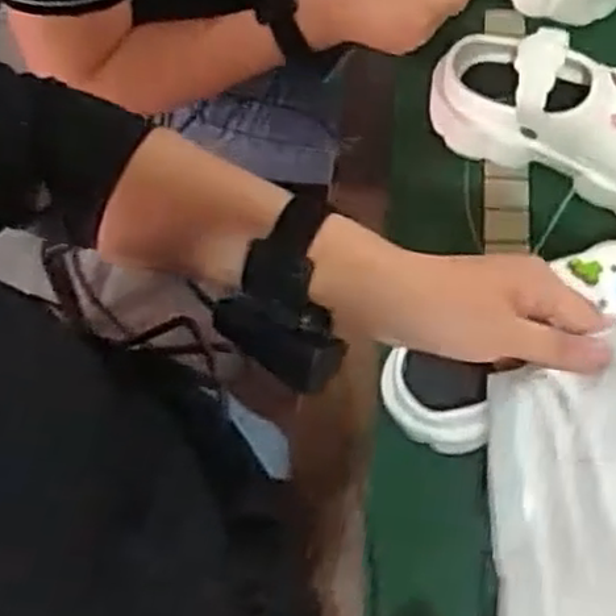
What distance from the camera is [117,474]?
469 mm

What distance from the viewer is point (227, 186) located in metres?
0.450

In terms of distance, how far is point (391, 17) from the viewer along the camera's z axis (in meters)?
0.710

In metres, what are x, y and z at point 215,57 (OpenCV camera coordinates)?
(-0.079, -0.215, 0.763)

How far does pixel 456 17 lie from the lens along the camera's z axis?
74.4 cm

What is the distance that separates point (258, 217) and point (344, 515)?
0.300 m

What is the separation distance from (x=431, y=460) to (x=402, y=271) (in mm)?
285

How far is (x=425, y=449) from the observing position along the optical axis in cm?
69.2

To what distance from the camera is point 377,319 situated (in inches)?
17.83

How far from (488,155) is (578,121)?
3.91 inches

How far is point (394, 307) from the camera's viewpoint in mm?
444

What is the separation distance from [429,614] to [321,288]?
1.095 feet

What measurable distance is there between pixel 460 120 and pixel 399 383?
0.233 metres

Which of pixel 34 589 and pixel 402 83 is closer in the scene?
pixel 34 589

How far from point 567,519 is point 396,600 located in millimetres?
294

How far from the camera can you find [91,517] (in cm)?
45.8

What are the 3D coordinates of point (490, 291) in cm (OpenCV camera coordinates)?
(8.8, -0.8, 42.9)

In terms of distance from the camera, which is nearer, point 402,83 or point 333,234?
point 333,234

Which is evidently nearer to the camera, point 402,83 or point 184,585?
point 184,585

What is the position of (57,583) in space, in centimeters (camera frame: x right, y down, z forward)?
(-10.8, 11.8, 44.5)

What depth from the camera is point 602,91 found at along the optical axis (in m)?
0.670
